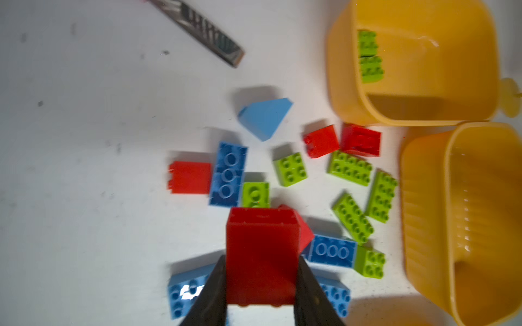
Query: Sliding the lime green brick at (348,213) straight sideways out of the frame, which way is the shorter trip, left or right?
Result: Right
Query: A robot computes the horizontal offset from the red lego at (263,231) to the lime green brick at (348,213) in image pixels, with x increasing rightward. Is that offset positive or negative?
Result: Positive
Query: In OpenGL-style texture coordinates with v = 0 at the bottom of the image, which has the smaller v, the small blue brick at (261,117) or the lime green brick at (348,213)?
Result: The lime green brick
